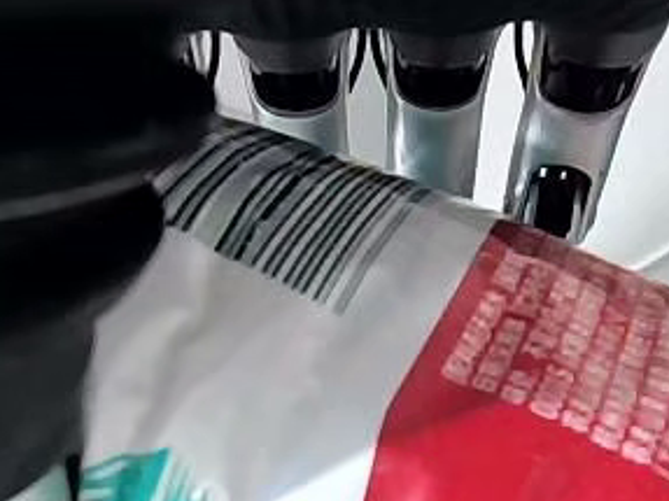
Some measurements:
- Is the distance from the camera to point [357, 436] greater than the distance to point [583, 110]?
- Nope
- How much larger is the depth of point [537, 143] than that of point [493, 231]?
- 0.040 metres behind.
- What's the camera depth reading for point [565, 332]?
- 0.081 metres from the camera.
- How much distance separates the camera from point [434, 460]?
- Estimated at 0.073 metres.
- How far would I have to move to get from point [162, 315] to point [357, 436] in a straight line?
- Around 0.027 metres.
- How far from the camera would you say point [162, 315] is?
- It's about 0.082 metres away.
